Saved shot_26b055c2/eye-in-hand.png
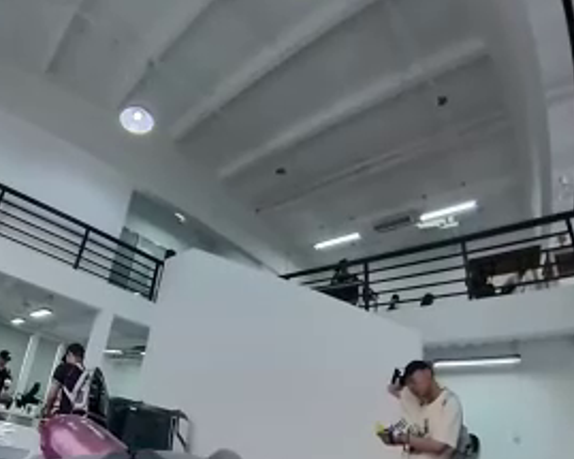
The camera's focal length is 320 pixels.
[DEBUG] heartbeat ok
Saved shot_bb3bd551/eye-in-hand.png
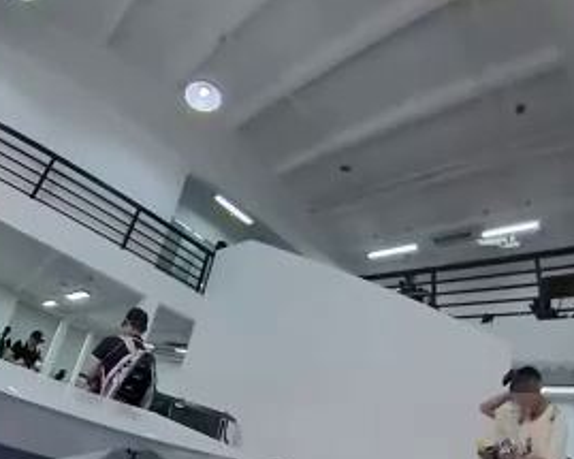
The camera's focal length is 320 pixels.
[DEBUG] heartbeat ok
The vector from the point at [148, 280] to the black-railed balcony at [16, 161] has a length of 8 feet.
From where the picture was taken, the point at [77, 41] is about 14 feet away.
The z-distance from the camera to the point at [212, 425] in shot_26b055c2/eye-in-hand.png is 10 feet.
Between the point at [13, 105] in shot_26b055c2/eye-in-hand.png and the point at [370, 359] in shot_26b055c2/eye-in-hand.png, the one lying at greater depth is the point at [13, 105] in shot_26b055c2/eye-in-hand.png.
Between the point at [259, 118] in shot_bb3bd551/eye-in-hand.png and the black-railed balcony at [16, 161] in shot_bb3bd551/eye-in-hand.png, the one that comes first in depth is the black-railed balcony at [16, 161] in shot_bb3bd551/eye-in-hand.png.
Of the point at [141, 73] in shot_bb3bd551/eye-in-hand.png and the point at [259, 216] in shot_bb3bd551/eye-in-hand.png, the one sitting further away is the point at [259, 216] in shot_bb3bd551/eye-in-hand.png.
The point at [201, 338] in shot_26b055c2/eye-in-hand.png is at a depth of 13 feet.
